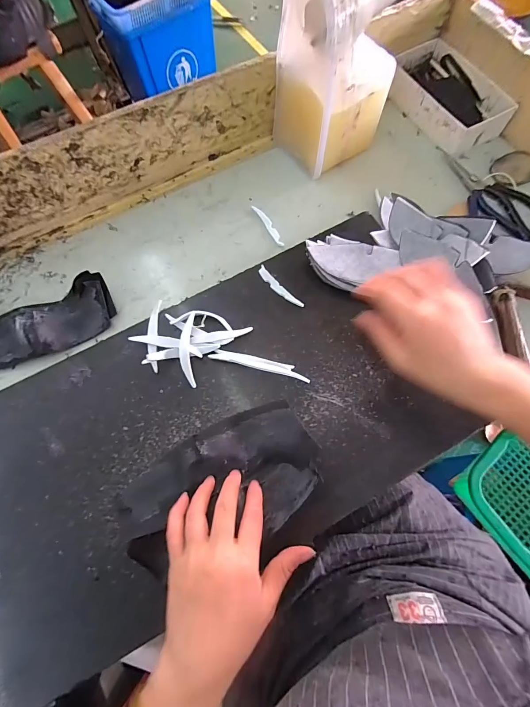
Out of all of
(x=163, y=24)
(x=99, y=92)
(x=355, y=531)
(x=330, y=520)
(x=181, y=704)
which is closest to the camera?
(x=181, y=704)

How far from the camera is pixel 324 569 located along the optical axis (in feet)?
1.242

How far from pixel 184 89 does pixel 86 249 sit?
0.825ft

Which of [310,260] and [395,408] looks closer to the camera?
[395,408]

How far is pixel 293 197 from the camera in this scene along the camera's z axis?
0.477m

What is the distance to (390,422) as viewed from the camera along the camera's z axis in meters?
0.341

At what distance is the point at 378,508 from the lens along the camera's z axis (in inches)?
15.90

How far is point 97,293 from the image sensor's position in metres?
0.414

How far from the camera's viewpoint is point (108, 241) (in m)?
0.468

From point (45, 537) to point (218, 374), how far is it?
23.3cm

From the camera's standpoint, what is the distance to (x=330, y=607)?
1.138 feet

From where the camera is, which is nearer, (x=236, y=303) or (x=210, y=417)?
(x=210, y=417)

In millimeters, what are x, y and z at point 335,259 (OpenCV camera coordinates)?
(86, -114, 385)

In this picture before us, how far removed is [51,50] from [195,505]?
4.707ft

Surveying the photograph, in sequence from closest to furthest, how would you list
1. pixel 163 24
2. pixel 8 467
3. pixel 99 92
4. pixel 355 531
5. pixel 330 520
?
pixel 330 520 < pixel 8 467 < pixel 355 531 < pixel 163 24 < pixel 99 92

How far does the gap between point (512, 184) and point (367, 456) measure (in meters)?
0.461

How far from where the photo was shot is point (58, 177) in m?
0.416

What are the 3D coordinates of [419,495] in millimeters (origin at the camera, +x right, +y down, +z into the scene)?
(203, 186, 414)

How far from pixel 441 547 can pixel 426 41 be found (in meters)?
0.749

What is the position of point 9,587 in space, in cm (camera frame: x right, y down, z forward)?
(-24.4, 22.4, 30.2)

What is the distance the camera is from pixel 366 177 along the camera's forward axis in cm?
49.4

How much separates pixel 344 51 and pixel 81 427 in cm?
50.8

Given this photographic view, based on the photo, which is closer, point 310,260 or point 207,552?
point 207,552
